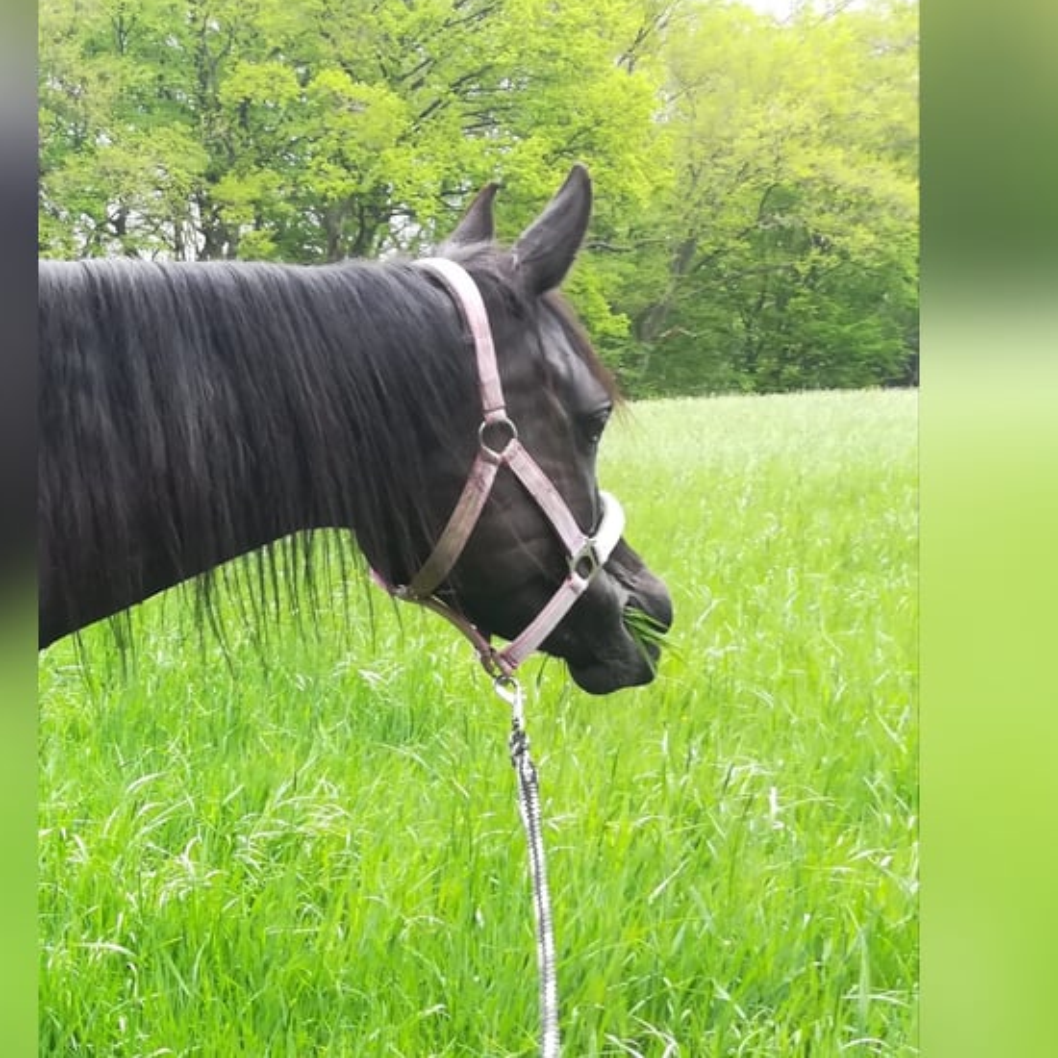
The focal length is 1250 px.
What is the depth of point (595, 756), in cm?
183.8
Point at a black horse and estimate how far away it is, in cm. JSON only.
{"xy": [327, 431], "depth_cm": 151.0}
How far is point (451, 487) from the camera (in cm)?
161.0
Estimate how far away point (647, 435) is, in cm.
192.9
